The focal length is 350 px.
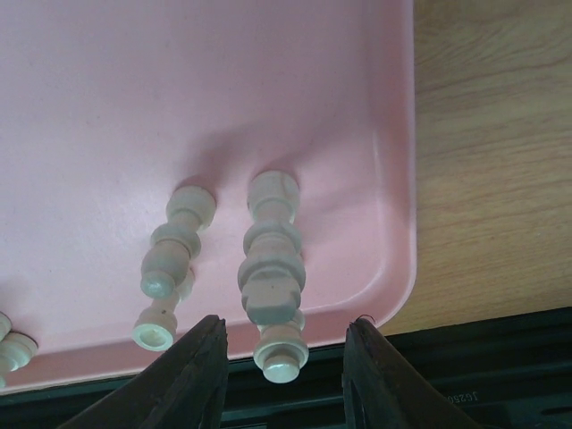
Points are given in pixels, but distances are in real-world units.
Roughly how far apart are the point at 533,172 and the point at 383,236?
0.056 meters

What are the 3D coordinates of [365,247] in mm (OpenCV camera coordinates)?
(30, 13, 134)

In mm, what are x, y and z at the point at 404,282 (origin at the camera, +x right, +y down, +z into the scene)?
(44, 26, 130)

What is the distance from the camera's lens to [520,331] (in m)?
0.176

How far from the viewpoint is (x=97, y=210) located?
12.4 centimetres

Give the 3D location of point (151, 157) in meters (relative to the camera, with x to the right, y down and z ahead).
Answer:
(-0.044, -0.018, 0.114)

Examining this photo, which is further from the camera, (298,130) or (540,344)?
(540,344)

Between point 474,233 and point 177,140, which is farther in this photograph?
point 474,233

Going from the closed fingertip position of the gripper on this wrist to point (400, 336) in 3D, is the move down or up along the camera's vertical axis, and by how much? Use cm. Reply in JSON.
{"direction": "down", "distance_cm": 2.6}

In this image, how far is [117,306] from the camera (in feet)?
0.486

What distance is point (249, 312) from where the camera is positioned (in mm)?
77

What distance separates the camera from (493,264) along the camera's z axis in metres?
0.142

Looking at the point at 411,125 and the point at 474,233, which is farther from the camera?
the point at 474,233

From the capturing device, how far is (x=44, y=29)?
0.308ft

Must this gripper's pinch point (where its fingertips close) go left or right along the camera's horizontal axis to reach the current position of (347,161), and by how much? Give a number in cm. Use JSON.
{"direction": "right", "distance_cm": 1.9}

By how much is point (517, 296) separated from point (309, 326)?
93 millimetres

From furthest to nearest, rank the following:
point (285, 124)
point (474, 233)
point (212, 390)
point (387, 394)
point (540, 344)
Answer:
1. point (540, 344)
2. point (474, 233)
3. point (285, 124)
4. point (212, 390)
5. point (387, 394)

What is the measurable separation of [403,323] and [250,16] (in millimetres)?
138

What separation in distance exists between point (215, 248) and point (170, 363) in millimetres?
71

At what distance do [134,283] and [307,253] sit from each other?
0.071 meters

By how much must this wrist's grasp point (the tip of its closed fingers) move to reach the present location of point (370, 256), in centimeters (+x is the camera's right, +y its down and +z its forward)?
(3.2, -1.7, 4.1)

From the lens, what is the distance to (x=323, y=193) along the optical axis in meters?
0.122

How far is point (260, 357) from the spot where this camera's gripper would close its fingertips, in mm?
12

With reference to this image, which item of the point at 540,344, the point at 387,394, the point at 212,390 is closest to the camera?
the point at 387,394

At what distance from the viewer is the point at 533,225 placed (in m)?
0.133

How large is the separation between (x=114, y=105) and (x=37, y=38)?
2.5 centimetres

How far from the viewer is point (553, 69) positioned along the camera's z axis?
0.340ft
